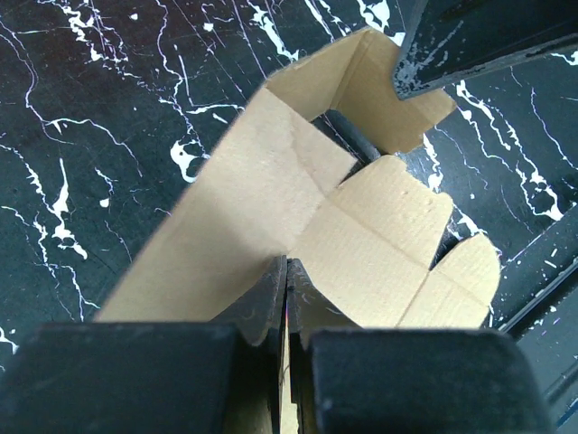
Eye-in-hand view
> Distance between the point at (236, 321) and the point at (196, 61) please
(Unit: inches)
8.2 in
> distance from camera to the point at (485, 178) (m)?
0.252 m
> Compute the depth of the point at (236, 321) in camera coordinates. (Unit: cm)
8.0 cm
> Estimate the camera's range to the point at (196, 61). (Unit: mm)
235 mm
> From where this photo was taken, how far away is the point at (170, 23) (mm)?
235 mm
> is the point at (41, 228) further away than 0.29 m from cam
no
